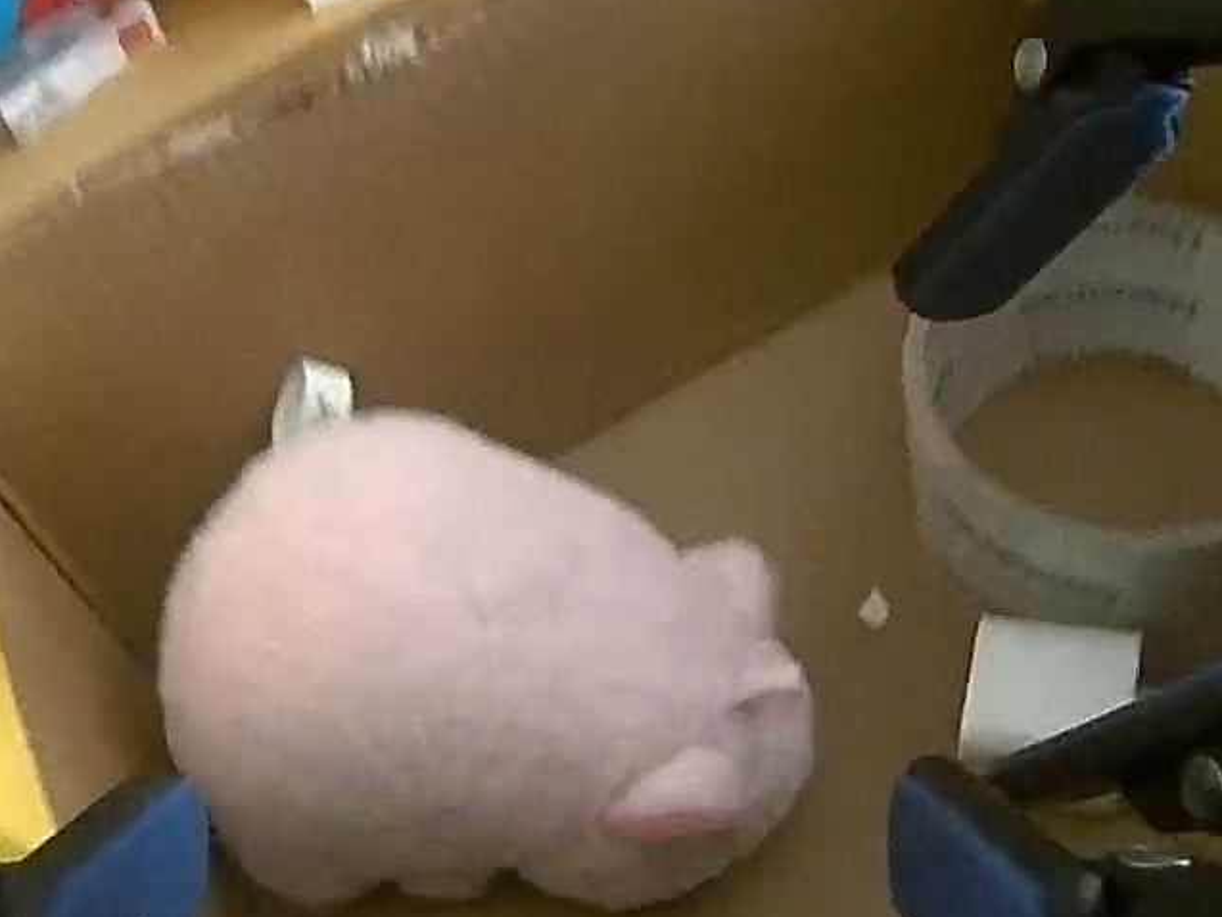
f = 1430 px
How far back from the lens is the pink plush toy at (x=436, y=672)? 20.7 centimeters
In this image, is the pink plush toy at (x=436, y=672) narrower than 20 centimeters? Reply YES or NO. YES
